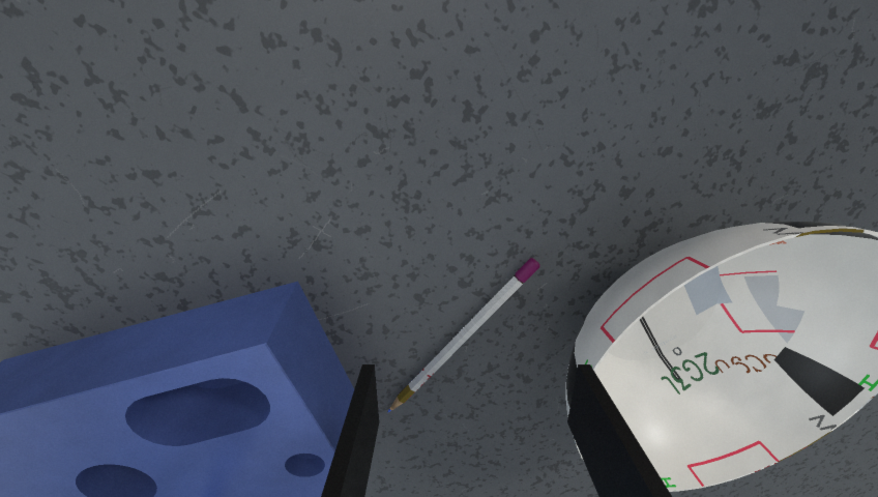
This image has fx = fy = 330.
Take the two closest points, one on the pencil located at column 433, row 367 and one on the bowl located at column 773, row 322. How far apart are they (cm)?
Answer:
3.2
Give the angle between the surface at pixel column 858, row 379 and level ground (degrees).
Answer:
81
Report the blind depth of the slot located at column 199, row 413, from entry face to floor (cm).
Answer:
3.2
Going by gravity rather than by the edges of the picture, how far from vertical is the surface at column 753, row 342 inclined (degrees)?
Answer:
46
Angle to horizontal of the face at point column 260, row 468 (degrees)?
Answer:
0
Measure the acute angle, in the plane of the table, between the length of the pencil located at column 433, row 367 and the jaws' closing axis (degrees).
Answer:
51
